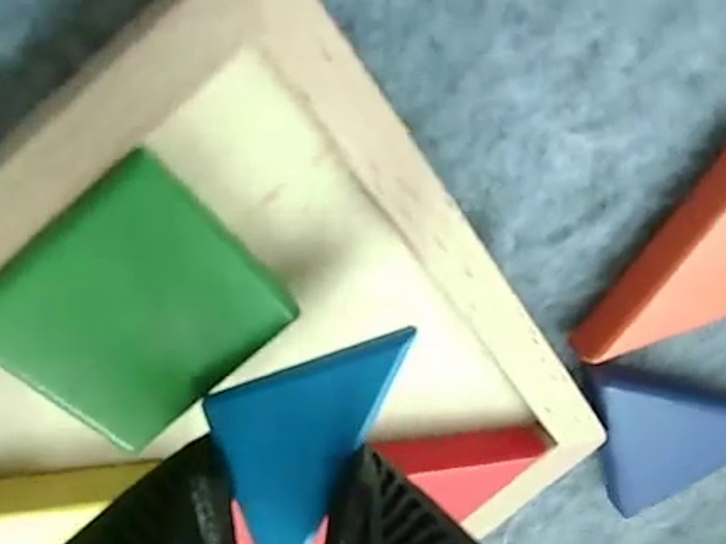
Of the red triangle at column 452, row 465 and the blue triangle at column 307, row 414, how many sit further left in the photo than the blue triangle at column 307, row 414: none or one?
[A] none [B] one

[A]

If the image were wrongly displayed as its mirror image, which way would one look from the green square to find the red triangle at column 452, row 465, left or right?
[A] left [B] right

[A]

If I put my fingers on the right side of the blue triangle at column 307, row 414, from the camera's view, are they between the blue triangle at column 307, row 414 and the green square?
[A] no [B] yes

[A]

